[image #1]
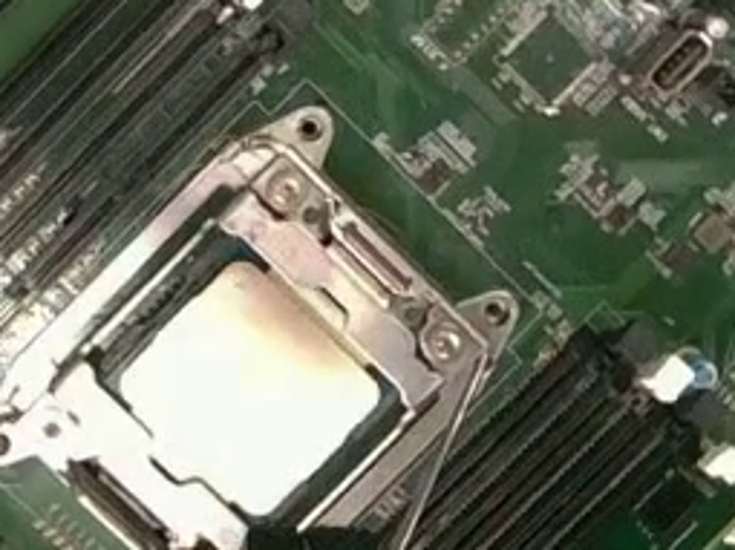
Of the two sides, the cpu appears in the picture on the left.
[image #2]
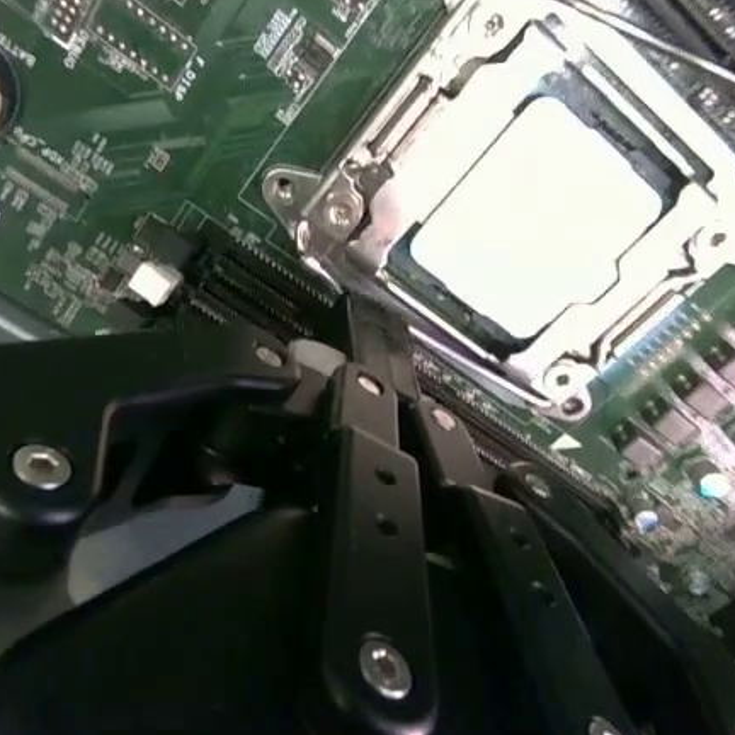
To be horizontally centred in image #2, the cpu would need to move left.
